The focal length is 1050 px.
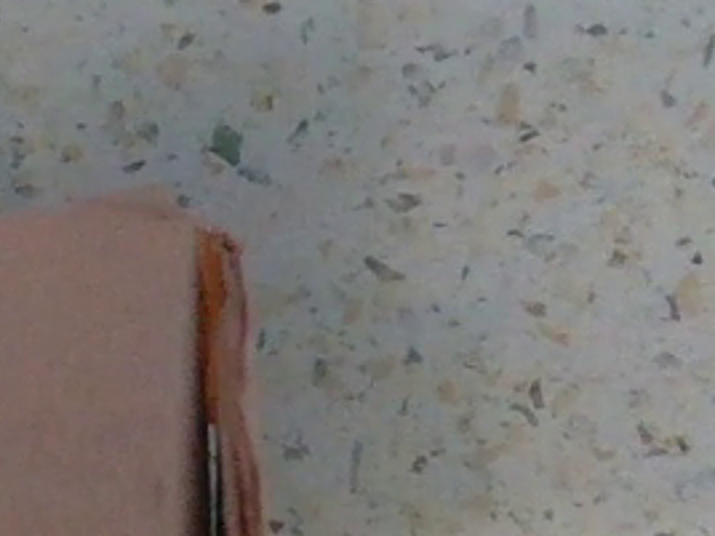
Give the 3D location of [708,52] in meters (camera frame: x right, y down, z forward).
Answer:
(0.035, -0.022, 0.112)

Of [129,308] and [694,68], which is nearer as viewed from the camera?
[129,308]

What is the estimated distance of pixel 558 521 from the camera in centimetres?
11.8

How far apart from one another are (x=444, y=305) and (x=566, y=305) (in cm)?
1.3

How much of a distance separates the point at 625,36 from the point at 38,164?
62mm

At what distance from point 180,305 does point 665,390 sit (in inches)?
2.24

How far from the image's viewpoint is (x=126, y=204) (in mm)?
108

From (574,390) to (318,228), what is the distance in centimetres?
3.2

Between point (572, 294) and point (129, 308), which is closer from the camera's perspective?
point (129, 308)

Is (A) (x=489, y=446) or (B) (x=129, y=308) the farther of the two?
(A) (x=489, y=446)

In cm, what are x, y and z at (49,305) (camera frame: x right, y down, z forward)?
(-2.5, 0.3, 8.4)

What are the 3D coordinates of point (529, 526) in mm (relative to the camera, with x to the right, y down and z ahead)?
(18, 28, 118)

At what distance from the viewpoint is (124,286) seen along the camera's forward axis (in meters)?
0.09

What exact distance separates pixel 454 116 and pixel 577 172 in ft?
0.05

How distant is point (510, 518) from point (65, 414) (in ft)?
0.21

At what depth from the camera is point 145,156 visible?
0.354ft

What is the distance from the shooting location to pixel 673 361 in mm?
117

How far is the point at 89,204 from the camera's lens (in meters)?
0.11

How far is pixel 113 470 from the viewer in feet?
0.21

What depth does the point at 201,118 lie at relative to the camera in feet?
0.35

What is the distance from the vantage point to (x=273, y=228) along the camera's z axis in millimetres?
110
